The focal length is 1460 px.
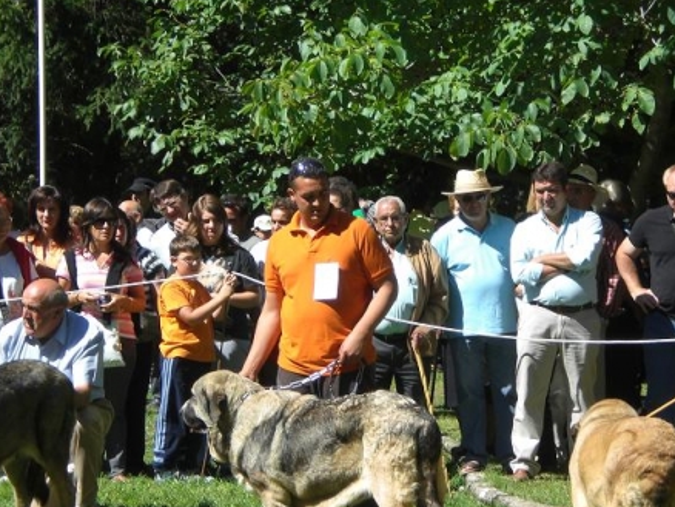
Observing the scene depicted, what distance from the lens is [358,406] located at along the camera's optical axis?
23.7 ft

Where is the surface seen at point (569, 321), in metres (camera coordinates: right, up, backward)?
(1.72, -0.50, -10.83)

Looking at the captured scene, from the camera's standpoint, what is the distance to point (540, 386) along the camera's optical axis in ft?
35.7

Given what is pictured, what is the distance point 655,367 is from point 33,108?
51.1 feet

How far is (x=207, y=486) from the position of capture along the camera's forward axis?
10.3 meters

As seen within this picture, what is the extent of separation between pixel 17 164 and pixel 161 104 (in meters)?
4.57

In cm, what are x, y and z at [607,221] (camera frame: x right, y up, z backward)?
(210, 25, -1139)

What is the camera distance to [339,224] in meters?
7.87

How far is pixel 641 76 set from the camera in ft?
44.2

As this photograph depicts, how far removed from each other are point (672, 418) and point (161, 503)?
3865 millimetres

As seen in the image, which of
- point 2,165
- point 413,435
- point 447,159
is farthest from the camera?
point 2,165

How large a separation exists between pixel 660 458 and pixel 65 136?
19421 mm

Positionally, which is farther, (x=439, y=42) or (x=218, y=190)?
(x=218, y=190)

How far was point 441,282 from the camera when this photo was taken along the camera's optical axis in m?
11.1

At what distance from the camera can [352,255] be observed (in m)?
7.75

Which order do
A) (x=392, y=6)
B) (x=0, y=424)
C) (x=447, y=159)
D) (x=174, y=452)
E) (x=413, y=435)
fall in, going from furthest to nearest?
1. (x=447, y=159)
2. (x=392, y=6)
3. (x=174, y=452)
4. (x=0, y=424)
5. (x=413, y=435)

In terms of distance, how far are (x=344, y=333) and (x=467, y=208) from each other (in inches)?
145

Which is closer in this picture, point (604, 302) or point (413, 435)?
point (413, 435)

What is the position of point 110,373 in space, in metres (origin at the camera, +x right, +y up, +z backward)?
(-1.65, -0.87, -10.55)

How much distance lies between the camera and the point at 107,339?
10232mm

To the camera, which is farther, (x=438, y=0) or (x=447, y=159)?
(x=447, y=159)

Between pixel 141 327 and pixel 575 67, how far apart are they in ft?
13.3

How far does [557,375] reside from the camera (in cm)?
1104
